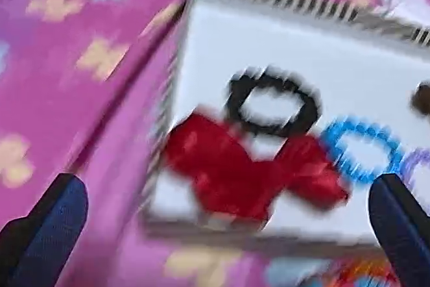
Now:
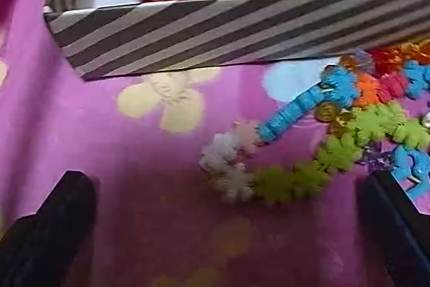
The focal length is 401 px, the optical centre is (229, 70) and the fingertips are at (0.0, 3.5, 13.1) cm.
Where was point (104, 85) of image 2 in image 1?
[158, 249]
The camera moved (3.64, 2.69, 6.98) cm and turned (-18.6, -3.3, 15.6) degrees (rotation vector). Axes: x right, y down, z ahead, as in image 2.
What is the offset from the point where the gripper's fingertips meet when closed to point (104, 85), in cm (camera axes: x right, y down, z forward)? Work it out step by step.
Same point in image 1: (158, 249)
Lens distortion: large, but it mostly cancels out here
Corrected for the turn = (158, 249) rotated by (18.6, 3.3, -15.6) degrees = (216, 117)
Disparity in x = 216 - 104 = 112 px
Pixels from centre = 216 - 229 = -13 px
Depth = (focal length × move right - pixels from centre × move ahead) / disparity = (401 × 3.64 - (-13) × 6.98) / 112 = (1459.64 - (-90.74)) / 112 = 1550.38 / 112 = 13.8 cm
Right of the camera ≈ -4.5 cm
Down from the camera ≈ 0.5 cm
Offset = (right, down, depth) - fingertips = (-4.5, 0.5, 13.8) - (0.0, 3.5, 13.1) = (-4.5, -3.0, 0.7) cm
Between the fingers? no
